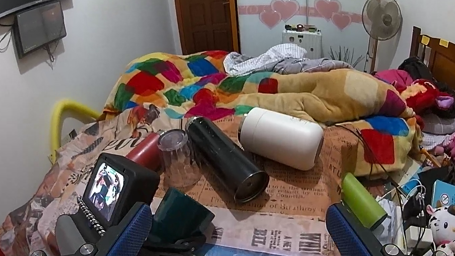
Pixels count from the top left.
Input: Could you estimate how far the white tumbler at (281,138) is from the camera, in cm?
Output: About 32.6 cm.
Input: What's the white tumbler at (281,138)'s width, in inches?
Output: It's about 3.1 in across.
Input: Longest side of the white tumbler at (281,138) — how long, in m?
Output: Around 0.142 m long.
